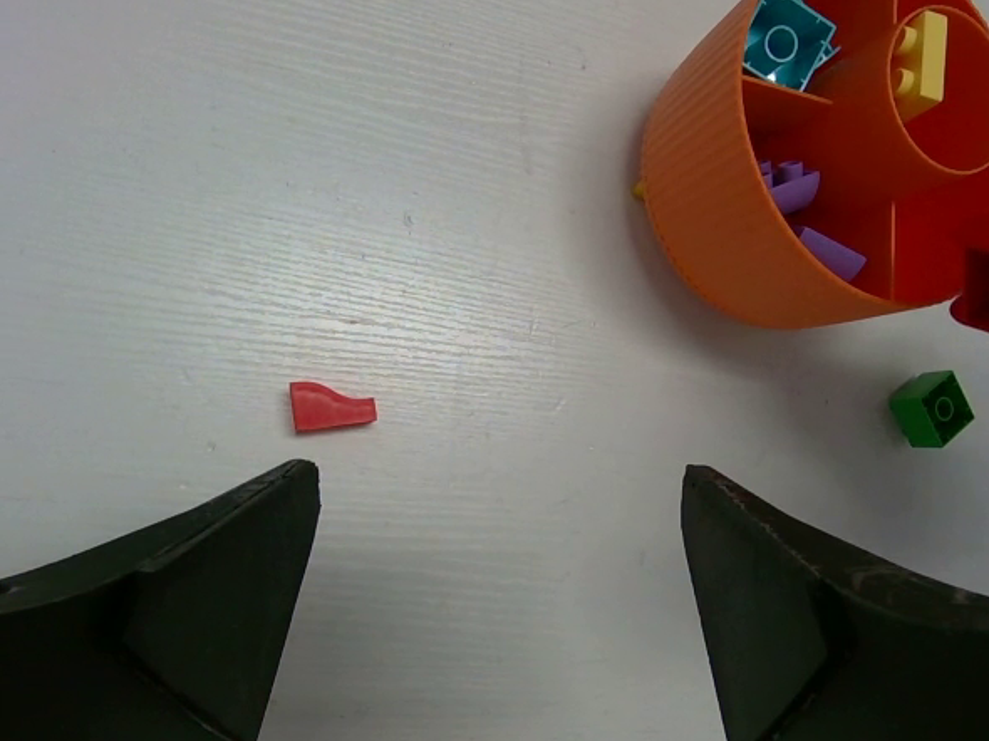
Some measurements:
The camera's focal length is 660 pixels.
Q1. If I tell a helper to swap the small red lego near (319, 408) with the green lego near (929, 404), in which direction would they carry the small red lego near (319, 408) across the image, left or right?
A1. Right

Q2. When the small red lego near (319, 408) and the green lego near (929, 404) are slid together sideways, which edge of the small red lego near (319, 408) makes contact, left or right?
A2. Right

